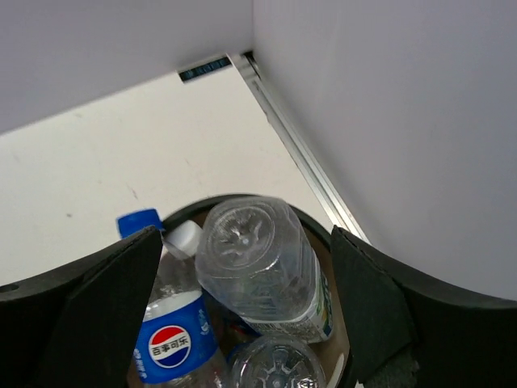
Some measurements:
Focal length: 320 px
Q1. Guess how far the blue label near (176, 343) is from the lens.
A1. 20.4 centimetres

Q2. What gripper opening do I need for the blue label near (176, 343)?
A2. 5.2 centimetres

